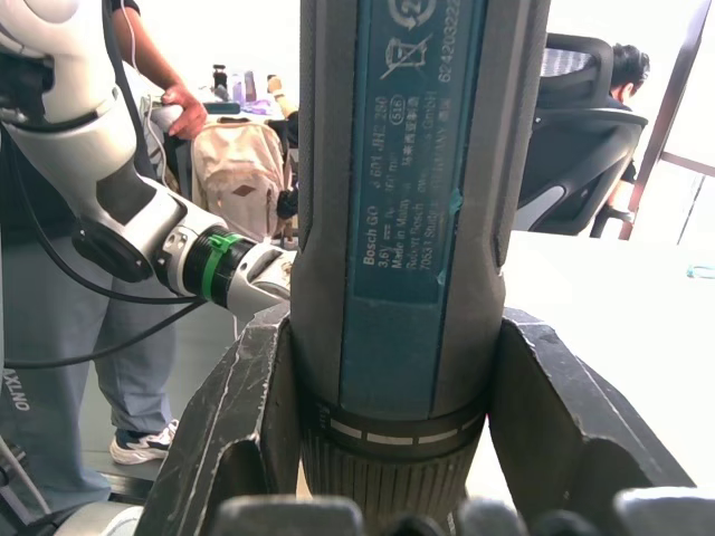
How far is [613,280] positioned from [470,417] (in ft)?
1.871

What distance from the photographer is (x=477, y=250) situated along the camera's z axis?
0.212 feet

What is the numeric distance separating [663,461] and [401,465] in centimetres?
4.0

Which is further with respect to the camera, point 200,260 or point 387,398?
point 200,260

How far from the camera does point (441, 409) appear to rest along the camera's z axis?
0.074m

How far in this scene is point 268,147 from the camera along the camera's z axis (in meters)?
1.301

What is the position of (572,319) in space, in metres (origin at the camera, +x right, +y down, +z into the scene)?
(0.221, 0.058, 0.458)

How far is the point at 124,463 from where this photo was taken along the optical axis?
3.422 ft

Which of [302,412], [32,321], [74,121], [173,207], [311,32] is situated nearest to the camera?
[311,32]

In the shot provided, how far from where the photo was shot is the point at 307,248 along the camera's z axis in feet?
0.225

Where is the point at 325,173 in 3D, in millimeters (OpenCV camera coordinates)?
(-5, -13, 64)

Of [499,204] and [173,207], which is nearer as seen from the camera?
[499,204]

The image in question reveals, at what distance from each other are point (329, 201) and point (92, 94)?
26.3 cm

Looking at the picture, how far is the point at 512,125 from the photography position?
61 millimetres

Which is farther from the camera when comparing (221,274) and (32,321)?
(32,321)

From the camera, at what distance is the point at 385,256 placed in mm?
64

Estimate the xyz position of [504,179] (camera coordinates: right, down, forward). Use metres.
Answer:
(0.020, -0.012, 0.063)

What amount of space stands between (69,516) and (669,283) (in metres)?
0.690

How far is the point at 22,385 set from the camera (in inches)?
26.25

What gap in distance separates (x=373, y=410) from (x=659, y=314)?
52.9 cm

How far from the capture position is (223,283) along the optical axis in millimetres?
299

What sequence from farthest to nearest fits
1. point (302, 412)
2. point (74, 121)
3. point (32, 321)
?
point (32, 321) → point (74, 121) → point (302, 412)

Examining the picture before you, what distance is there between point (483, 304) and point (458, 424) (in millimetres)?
24
